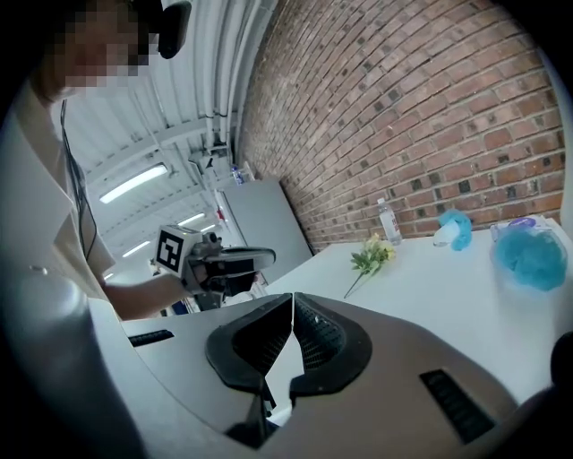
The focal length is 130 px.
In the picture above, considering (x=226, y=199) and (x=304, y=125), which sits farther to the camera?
(x=226, y=199)

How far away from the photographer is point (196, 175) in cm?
219.8

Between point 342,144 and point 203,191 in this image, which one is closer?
point 342,144

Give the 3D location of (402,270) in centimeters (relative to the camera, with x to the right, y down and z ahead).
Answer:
(37.4, 14.1, 37.6)

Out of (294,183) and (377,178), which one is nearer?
(377,178)

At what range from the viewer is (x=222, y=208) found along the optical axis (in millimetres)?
1007

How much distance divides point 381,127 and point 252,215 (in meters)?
0.989

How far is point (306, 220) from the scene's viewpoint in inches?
47.66

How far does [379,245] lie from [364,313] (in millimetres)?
493

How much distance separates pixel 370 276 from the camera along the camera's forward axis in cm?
44.9

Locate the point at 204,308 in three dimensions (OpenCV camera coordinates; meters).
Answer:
(-0.149, 0.136, 0.186)

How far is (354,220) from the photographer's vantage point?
0.773 metres

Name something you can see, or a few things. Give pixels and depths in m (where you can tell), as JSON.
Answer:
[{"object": "flowers", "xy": [371, 259], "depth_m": 0.452}, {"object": "clear bottle", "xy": [387, 222]}]

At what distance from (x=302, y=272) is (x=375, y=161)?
0.695 m

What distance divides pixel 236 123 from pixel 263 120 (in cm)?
91.8

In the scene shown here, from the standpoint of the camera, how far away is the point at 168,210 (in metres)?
2.773

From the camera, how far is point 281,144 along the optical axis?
1.020m

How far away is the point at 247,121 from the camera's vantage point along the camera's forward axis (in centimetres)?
131.2
